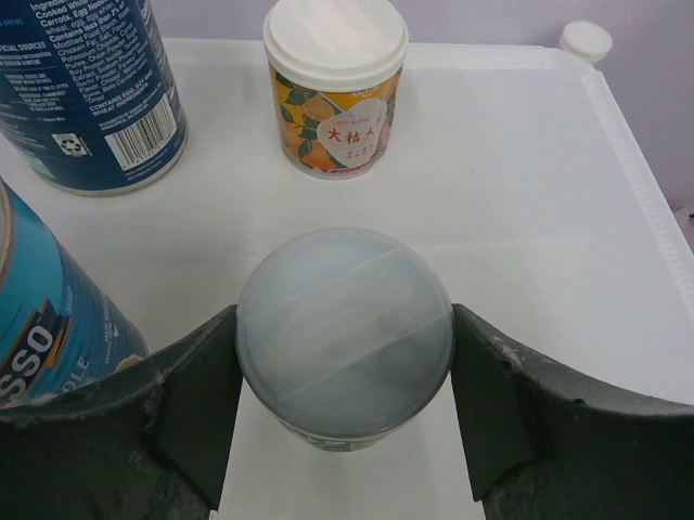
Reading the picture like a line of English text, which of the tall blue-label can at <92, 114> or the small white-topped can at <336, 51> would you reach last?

The small white-topped can

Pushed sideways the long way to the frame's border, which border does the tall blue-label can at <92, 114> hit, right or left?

Right

